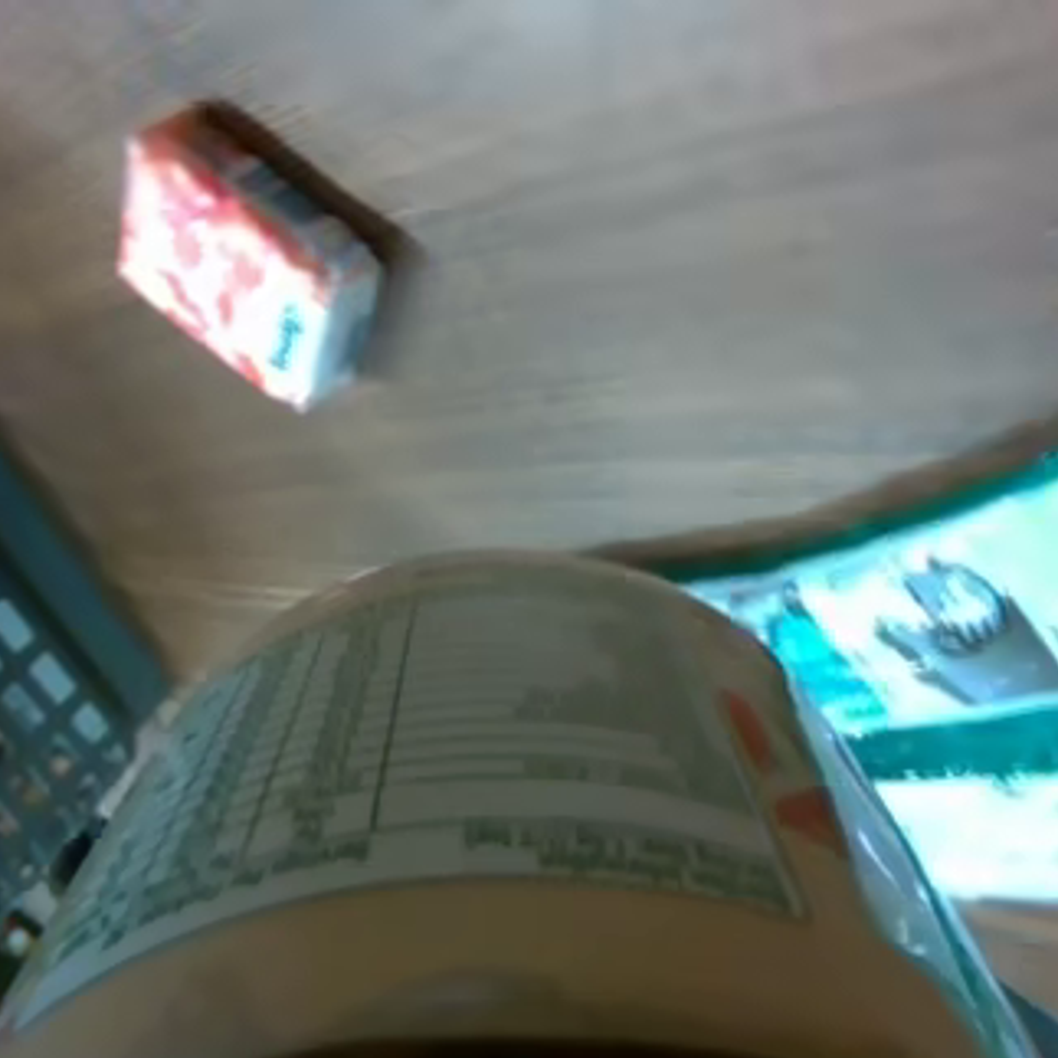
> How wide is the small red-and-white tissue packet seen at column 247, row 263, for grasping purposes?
About 7.9 cm.
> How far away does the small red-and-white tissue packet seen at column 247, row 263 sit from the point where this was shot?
About 28.8 cm.
